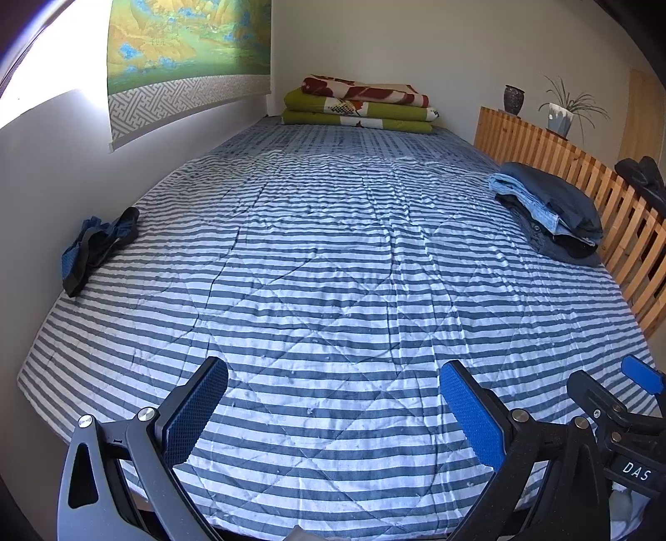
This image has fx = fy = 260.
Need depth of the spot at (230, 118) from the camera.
40.2 inches
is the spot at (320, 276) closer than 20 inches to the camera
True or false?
True
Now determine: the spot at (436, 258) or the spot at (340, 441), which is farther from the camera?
The spot at (436, 258)
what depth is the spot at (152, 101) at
17.8 inches
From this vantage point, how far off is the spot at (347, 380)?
10.2 inches
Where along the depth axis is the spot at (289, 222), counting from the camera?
18.4 inches
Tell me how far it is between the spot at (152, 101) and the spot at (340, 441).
35.2 inches
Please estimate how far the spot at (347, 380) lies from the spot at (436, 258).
10.0 inches
